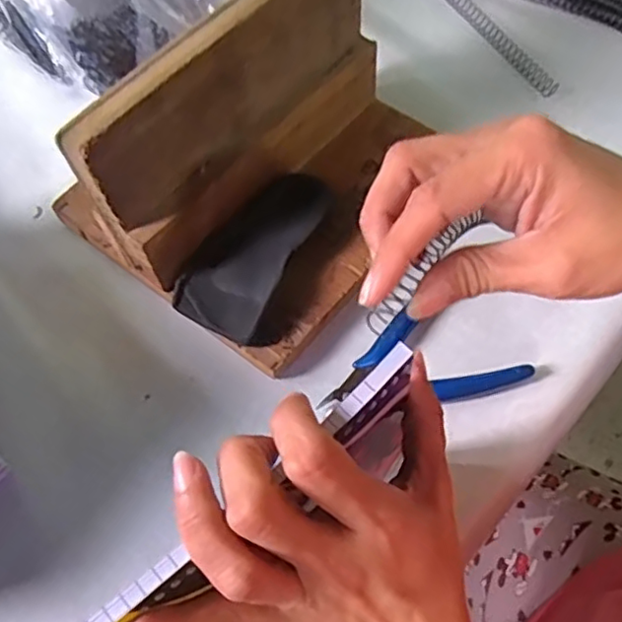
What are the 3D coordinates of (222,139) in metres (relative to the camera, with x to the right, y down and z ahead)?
(-0.052, -0.099, 0.376)

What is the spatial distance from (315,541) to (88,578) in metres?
0.186

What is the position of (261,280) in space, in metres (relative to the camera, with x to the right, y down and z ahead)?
(-0.030, -0.017, 0.381)

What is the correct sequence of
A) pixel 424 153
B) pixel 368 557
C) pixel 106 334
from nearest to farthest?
1. pixel 368 557
2. pixel 424 153
3. pixel 106 334

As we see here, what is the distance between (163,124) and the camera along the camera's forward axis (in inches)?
13.37

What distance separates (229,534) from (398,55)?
43.2 cm

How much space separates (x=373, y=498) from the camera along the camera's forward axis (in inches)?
8.25

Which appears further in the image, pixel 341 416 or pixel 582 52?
pixel 582 52

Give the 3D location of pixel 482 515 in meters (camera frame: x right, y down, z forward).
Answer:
(0.095, 0.114, 0.340)

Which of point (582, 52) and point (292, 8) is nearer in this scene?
point (292, 8)

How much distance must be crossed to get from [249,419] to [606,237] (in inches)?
8.79

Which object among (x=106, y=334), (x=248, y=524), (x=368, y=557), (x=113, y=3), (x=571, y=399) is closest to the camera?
(x=248, y=524)

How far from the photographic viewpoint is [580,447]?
3.814 ft

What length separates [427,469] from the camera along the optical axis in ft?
0.810

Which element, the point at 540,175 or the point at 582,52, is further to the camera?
the point at 582,52

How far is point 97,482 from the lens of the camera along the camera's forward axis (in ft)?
1.166

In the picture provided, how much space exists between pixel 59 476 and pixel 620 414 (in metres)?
1.081

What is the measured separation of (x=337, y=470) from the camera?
0.199 meters

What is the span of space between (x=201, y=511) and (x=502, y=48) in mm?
442

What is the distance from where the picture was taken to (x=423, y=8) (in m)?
0.535

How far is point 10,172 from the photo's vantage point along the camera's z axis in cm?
47.4

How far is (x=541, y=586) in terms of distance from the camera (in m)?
0.454

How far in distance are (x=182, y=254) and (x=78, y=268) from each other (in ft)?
0.310
